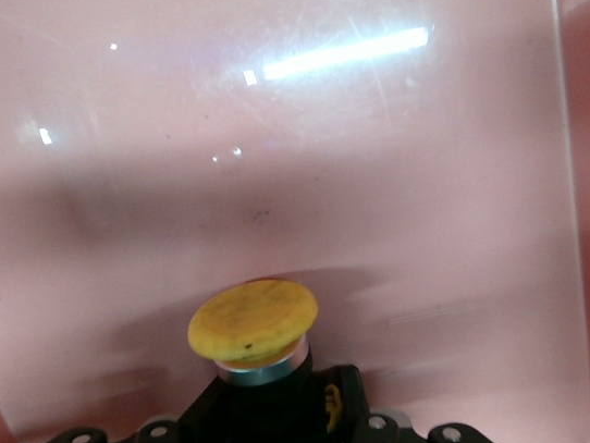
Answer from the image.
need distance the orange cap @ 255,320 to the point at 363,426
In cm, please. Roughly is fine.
about 4 centimeters
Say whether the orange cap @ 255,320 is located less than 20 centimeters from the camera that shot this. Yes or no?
yes
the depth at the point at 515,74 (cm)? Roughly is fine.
about 13 centimeters
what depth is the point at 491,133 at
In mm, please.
about 135 millimeters
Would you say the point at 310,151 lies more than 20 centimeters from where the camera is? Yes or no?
no
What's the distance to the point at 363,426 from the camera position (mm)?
about 113 millimeters
